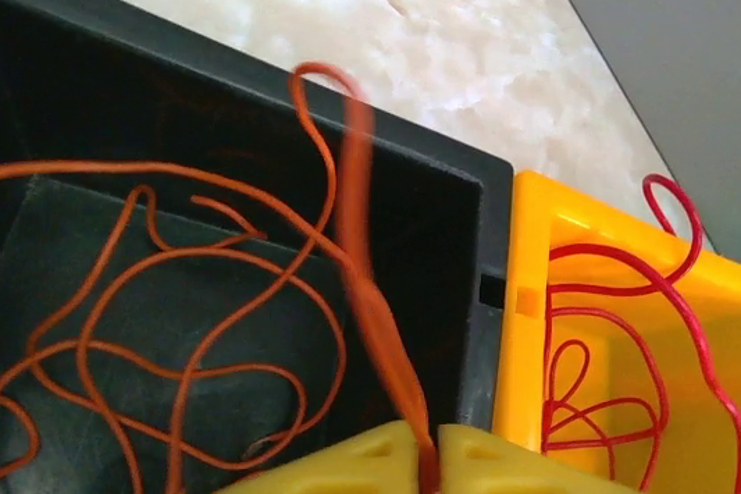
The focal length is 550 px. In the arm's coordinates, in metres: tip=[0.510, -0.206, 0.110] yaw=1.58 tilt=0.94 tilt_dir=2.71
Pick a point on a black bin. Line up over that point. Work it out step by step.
Black bin: at (408, 142)
Going straight down, the gripper lands at: (285, 452)
Error right in the image ~ 0.000 m
Error up in the image ~ 0.066 m
Image right, in the arm's axes = (cos(yaw), sin(yaw)) = (cos(1.58), sin(1.58)) = (-0.009, 1.000)
Image up, in the arm's axes = (-sin(yaw), cos(yaw)) = (-1.000, -0.009)
Move = error right * image right + error up * image up = 0.000 * (-0.009, 1.000) + 0.066 * (-1.000, -0.009) = (-0.066, -0.001) m
Target = tip + move = (0.510, -0.206) + (-0.066, -0.001) = (0.444, -0.207) m
Length of the move = sqrt((-0.066)**2 + (-0.001)**2) = 0.066 m
Lined up before the move (within 0.02 m)? 0.066 >= 0.02, so no
